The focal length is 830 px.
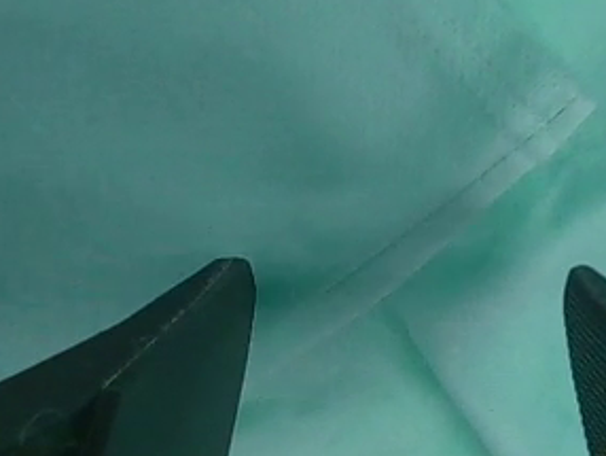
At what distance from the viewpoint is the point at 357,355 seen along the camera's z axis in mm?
191

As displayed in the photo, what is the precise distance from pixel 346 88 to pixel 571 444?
11.7cm

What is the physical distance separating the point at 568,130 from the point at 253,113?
67mm

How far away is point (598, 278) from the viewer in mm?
129

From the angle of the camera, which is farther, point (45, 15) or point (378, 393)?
point (378, 393)

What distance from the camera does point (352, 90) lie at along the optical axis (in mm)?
160

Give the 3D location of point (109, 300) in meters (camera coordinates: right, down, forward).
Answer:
(-0.038, 0.014, 0.173)

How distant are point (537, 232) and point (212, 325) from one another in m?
0.09

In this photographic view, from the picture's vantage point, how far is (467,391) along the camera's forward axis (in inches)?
7.79

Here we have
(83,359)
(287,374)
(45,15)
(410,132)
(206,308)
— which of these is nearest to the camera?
(83,359)

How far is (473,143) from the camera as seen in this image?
17.0 centimetres

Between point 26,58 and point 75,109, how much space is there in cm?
1.2

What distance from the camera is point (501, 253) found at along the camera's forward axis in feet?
0.60

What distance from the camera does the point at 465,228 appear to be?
179 mm

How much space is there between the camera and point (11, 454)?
0.07 meters

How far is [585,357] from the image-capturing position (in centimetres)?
12.5

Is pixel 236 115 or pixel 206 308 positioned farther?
pixel 236 115

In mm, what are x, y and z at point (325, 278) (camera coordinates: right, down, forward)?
(5, 11, 178)

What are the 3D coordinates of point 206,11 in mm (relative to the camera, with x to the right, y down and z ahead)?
(-17, -38, 149)

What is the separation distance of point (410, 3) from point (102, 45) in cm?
5.6

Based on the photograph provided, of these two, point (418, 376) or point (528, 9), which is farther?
point (418, 376)

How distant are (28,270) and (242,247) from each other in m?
0.04

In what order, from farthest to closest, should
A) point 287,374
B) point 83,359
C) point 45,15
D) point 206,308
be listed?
point 287,374, point 45,15, point 206,308, point 83,359
